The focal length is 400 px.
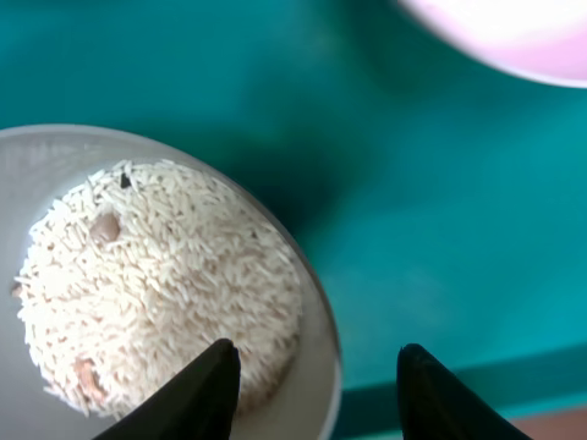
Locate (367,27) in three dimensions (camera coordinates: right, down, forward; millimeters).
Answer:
(23, -59, 120)

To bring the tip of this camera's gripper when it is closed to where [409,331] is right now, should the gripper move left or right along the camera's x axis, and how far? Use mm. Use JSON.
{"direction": "right", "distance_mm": 38}

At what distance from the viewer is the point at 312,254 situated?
0.463 ft

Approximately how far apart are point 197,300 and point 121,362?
0.113 feet

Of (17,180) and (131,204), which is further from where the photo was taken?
(131,204)

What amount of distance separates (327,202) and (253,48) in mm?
54

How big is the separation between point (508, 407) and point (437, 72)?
0.401 feet

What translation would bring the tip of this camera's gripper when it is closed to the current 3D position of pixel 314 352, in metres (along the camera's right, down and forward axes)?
(0.001, 0.008, 0.029)

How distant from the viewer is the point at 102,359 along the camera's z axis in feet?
0.45

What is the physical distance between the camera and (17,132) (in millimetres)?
93

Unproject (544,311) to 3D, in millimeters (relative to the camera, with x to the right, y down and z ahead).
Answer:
(94, 34, 142)

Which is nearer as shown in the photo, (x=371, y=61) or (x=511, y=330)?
(x=371, y=61)

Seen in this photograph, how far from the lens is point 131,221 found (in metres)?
0.13

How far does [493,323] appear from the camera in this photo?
0.474 ft

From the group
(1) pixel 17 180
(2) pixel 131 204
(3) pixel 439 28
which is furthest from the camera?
(2) pixel 131 204

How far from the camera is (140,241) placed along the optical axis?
13.3 cm

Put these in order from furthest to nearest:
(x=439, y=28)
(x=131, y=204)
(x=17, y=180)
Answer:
(x=131, y=204) → (x=17, y=180) → (x=439, y=28)

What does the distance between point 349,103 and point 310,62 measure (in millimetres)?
17

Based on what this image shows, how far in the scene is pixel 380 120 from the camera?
0.13m

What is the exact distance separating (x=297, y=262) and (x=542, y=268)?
0.292 feet

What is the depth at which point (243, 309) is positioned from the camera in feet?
0.44

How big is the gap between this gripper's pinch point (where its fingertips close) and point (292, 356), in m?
0.04

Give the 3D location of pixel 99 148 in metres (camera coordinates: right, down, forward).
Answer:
(-0.055, -0.020, 0.117)

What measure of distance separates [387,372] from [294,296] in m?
0.05

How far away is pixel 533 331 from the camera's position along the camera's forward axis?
144mm

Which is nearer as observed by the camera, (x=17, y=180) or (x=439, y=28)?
(x=439, y=28)

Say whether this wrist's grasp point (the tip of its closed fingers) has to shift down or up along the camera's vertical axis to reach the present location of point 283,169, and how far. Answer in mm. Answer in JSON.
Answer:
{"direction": "up", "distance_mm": 51}
